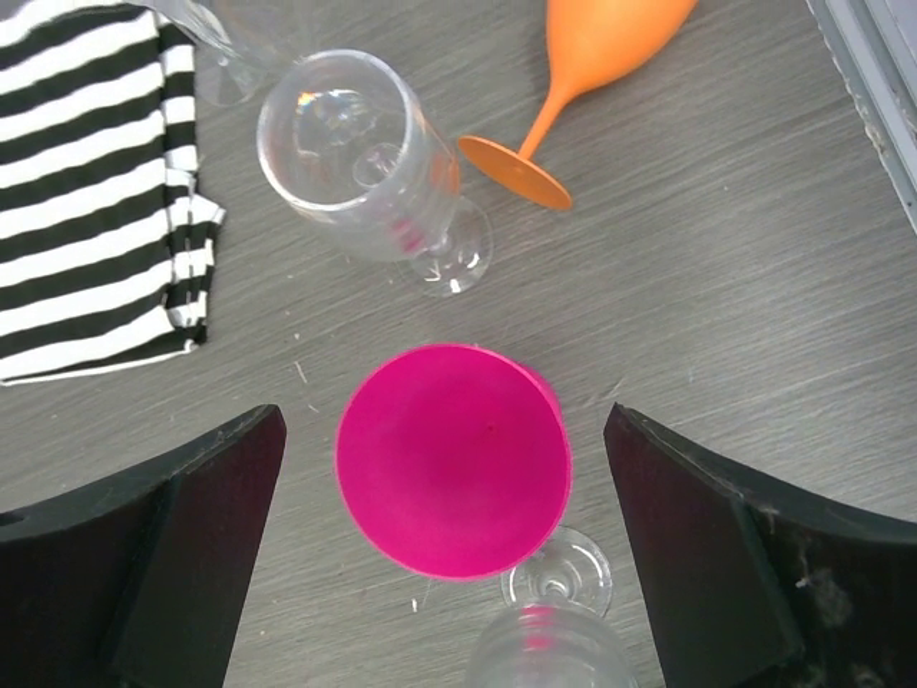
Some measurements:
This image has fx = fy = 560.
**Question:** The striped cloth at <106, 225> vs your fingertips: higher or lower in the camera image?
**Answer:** higher

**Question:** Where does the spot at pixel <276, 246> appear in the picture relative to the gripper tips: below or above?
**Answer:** above

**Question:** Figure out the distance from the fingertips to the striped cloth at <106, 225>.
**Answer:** 0.381 meters

